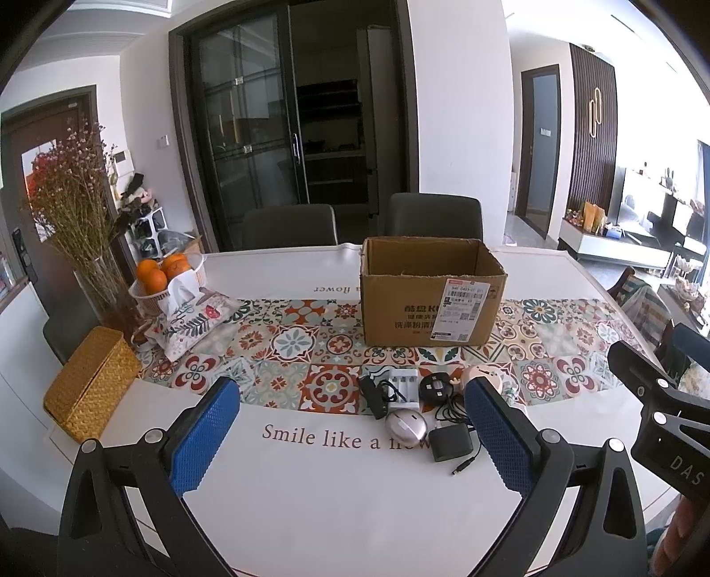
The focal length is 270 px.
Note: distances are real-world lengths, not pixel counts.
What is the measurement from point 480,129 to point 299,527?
179.9 centimetres

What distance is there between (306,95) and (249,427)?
11.921 ft

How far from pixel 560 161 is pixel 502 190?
1558 mm

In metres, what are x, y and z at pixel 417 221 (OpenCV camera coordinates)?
(0.243, -0.297, 0.962)

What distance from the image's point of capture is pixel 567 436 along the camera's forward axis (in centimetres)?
28.7

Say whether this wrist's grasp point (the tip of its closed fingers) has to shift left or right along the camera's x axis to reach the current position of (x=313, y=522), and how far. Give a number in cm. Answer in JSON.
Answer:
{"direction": "left", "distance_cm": 4.8}

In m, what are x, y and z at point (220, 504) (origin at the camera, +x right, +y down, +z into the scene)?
(-0.180, 0.278, 0.265)

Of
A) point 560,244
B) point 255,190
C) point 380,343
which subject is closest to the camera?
point 380,343

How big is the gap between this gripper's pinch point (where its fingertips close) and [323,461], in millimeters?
270

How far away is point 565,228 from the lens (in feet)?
6.77

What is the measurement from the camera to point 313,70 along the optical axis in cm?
245.5

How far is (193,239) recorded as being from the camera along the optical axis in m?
1.75

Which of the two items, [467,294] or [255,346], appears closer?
[467,294]

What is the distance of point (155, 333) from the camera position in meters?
0.50

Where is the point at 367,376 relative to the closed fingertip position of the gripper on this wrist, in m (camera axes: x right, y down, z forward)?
(0.023, 0.080, 0.278)

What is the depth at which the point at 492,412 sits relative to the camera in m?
0.08

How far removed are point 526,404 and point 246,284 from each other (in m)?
0.71

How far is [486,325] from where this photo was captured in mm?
433

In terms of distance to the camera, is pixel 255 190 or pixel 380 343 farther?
pixel 255 190

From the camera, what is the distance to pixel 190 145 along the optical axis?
1.43 metres

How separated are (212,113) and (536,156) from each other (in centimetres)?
378.5

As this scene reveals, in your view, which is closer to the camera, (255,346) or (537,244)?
(255,346)

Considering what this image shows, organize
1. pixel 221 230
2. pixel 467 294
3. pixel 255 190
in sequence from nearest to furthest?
pixel 467 294 → pixel 255 190 → pixel 221 230

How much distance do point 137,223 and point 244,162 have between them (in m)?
0.96

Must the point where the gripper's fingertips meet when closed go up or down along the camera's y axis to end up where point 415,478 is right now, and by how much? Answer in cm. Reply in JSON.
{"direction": "down", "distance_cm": 19.5}

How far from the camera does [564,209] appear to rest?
2.07 m

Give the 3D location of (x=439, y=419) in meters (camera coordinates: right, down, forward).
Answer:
(0.128, 0.173, 0.360)
